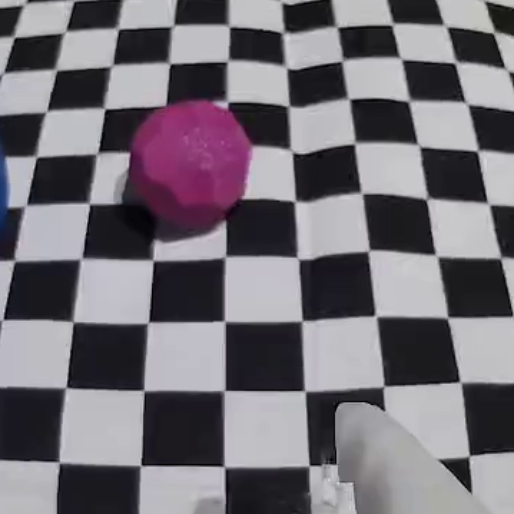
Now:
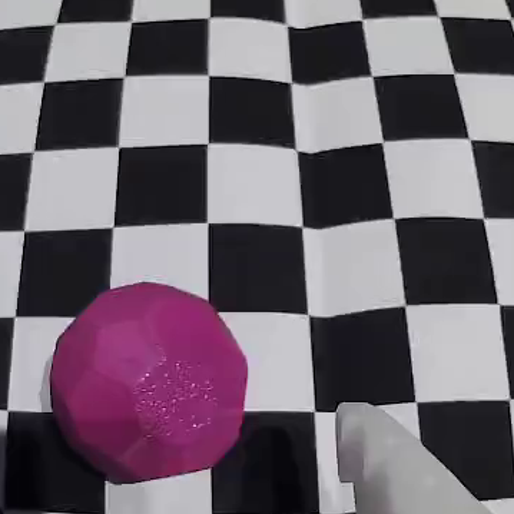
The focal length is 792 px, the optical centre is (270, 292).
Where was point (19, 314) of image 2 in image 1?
[101, 151]
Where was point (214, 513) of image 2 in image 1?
[227, 254]
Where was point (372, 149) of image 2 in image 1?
[336, 65]
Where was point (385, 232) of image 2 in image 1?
[343, 105]
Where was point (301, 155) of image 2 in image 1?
[289, 71]
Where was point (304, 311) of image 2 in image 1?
[288, 147]
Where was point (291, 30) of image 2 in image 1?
[284, 5]
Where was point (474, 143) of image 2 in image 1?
[404, 62]
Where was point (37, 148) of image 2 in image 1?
[114, 64]
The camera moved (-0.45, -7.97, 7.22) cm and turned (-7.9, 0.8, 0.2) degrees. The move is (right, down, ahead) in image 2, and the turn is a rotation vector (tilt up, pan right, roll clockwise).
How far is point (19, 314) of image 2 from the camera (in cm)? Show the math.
Match in image 1: (101, 151)
Lens distortion: too large to triangulate
Depth by eye ≈ 15.4 cm
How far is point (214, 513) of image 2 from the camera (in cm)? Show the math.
Match in image 1: (227, 254)
Lens distortion: too large to triangulate
Depth by eye ≈ 13.9 cm
